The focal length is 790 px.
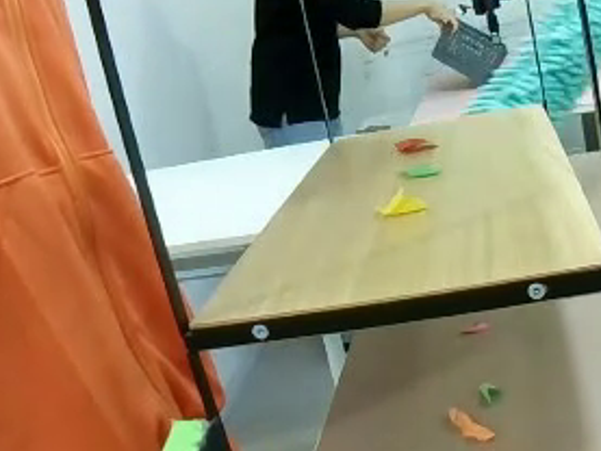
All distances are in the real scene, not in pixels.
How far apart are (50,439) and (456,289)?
351mm

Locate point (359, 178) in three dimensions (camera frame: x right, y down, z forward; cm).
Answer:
(4.2, -3.3, 56.0)

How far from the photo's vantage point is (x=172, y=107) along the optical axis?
2.639m

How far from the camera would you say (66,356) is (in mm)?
553

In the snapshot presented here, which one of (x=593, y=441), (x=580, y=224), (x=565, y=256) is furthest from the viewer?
(x=593, y=441)

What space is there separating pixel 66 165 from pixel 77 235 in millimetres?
56

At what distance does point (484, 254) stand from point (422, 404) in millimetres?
230

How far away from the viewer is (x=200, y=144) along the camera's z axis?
282.9 centimetres

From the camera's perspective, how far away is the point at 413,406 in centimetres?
56.0

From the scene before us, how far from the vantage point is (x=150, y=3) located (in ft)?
8.310

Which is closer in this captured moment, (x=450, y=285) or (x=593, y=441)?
(x=450, y=285)

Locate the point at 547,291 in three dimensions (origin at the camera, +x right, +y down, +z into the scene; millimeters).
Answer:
(107, 29, 328)

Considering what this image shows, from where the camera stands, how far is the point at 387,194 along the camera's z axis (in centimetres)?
50.3

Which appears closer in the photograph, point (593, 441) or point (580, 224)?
point (580, 224)

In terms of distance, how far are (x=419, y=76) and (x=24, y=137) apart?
3.157 meters

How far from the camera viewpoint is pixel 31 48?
23.76 inches

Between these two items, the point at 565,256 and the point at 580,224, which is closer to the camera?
the point at 565,256

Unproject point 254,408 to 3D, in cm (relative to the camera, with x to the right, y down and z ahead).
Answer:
(-14.3, 55.4, 233.2)

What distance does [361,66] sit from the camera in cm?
360.6

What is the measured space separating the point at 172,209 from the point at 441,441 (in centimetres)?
91.4

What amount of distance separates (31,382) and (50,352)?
2.7cm

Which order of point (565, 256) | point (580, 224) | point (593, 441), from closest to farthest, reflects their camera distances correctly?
point (565, 256), point (580, 224), point (593, 441)

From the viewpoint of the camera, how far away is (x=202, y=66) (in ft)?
9.562
